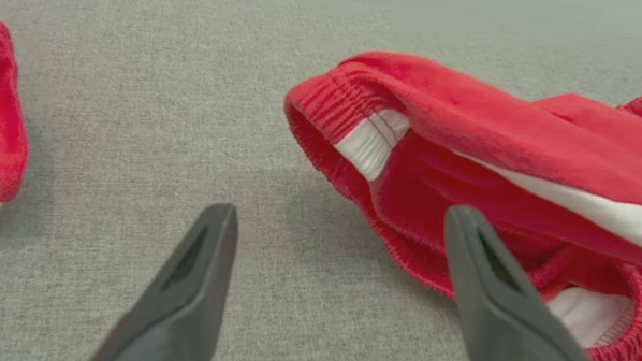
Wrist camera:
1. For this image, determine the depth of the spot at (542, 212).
18.2 centimeters
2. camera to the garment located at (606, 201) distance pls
17.2 centimeters
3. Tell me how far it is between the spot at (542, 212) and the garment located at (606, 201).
2.0 centimeters
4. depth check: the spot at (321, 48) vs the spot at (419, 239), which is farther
The spot at (321, 48)
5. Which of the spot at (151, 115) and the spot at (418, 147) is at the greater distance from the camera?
The spot at (151, 115)
